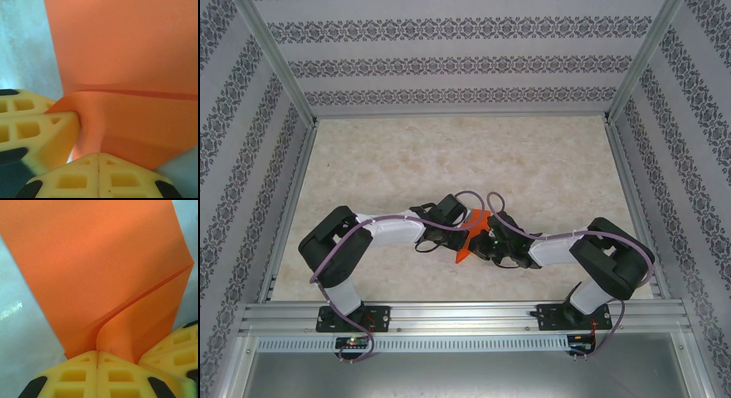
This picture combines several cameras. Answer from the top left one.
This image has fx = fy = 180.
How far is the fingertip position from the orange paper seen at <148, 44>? 64 mm, roughly.
